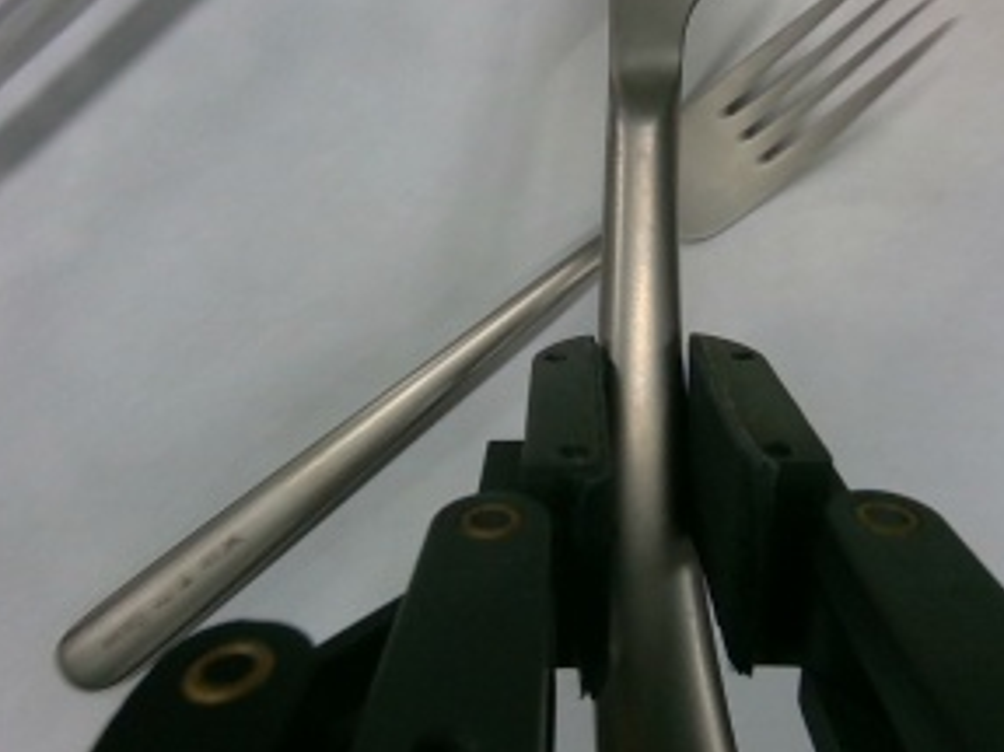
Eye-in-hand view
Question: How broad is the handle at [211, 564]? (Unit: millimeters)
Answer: 11 mm.

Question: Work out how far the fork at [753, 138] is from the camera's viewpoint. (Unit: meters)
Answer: 0.152 m.

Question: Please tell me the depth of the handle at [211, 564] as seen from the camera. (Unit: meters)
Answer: 0.135 m.

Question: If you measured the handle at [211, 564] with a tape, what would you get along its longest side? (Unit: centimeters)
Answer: 11.3 cm.

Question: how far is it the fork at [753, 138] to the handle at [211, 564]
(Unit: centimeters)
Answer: 13.0 cm.

